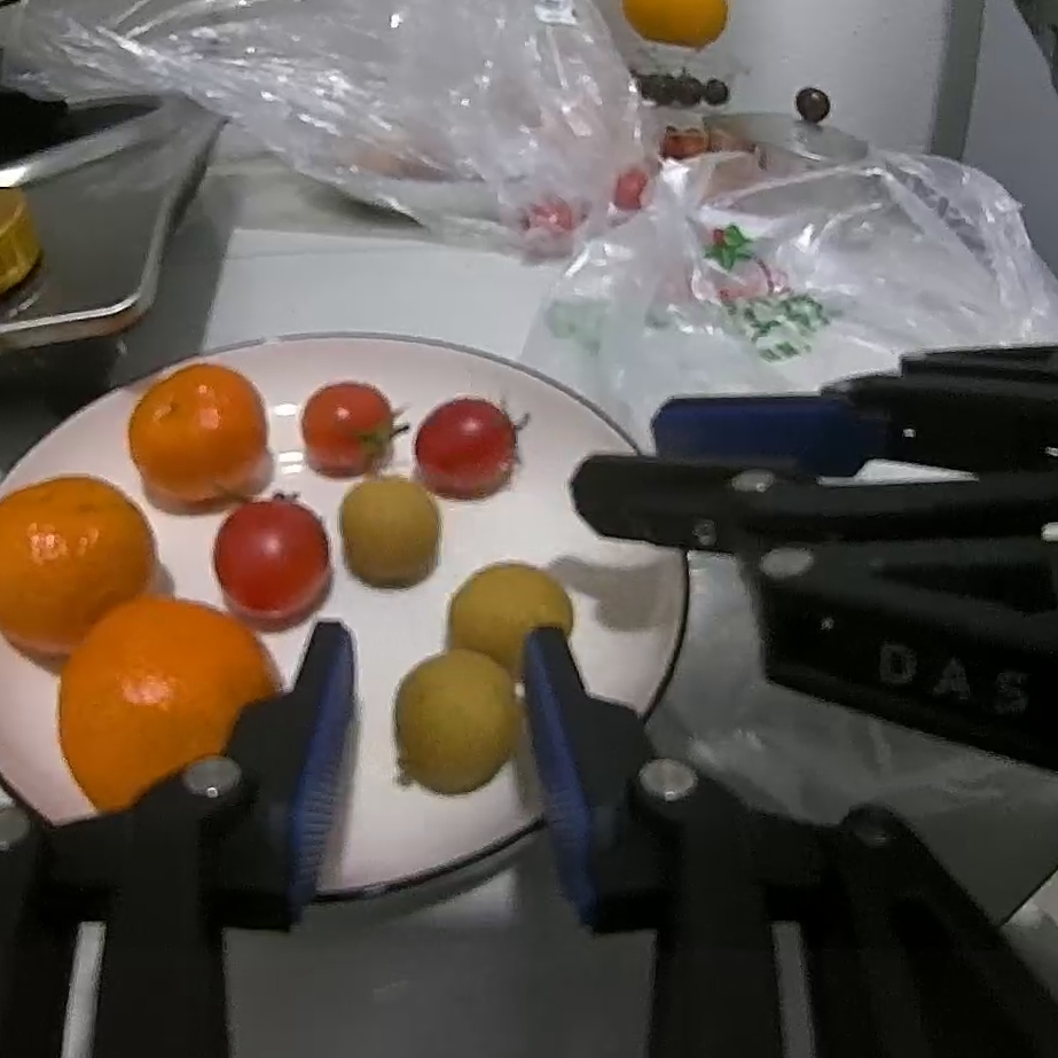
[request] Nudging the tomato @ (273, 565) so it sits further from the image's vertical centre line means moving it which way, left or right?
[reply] left
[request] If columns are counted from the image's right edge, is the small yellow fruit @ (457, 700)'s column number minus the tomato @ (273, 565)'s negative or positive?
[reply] negative
